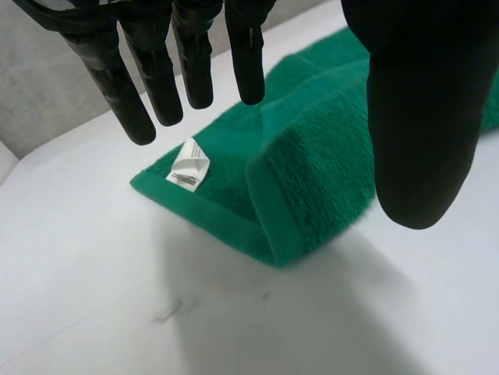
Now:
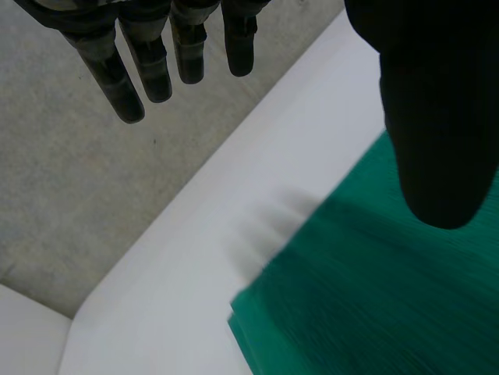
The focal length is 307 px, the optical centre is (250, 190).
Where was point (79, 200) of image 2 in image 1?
[59, 51]
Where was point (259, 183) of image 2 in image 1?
[228, 95]
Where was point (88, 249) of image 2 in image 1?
[54, 102]
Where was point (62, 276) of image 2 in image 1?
[21, 117]
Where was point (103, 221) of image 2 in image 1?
[77, 82]
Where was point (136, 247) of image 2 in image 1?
[101, 118]
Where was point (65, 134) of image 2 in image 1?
out of view
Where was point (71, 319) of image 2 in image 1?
[18, 159]
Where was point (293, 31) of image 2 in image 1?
out of view
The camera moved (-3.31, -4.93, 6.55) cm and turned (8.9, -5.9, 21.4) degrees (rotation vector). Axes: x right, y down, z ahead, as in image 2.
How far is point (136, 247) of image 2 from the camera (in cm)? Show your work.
Match in image 1: (101, 118)
Lens distortion: small
Corrected for the turn = (101, 118) rotated by (-8.9, 5.9, -21.4) degrees = (133, 218)
Parallax in y = 218 − 247 = -29 px
Pixels from centre = 218 − 190 = 28 px
Depth = (focal length × move down − pixels from centre × move ahead) / parallax = (307 × (-4.93) − 28 × 6.55) / (-29) = (-1513.51 − 183.4) / (-29) = -1696.91 / (-29) = 58.5 cm
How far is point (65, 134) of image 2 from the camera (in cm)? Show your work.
Match in image 1: out of view, so can't triangulate
Depth ≈ 52.1 cm
